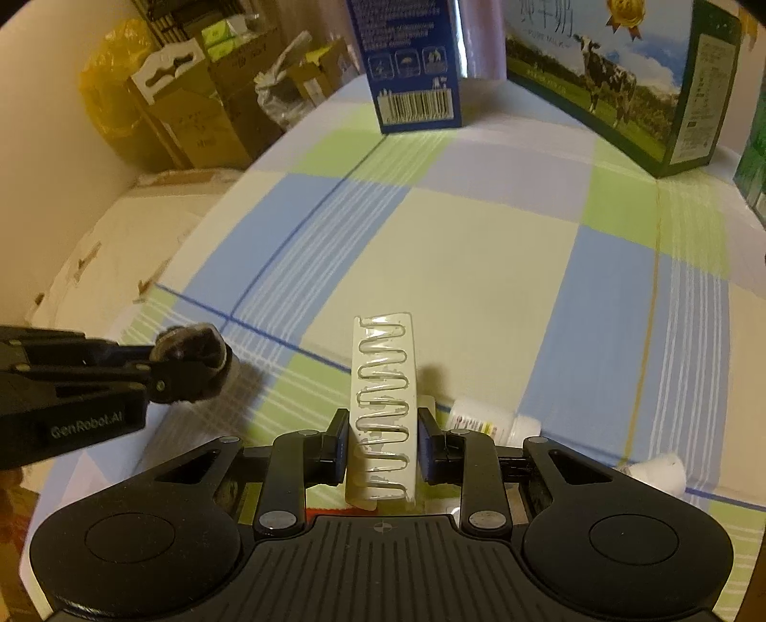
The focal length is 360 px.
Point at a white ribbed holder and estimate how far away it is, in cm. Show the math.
Location: (383, 407)
Opposite edges: (349, 410), (416, 411)
Size in the image = sqrt((416 - 349)^2 + (411 - 410)^2) = 67 px
Physical size ≈ 2.5 cm
Distance = focal length * physical size / size in the image = 360 * 2.5 / 67 = 13.4 cm
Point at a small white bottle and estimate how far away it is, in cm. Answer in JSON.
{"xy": [484, 421], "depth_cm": 16.8}
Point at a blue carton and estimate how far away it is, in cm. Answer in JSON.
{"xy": [412, 72], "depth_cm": 28.8}
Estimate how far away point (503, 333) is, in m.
0.215
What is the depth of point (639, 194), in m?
0.249
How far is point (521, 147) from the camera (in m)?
0.308
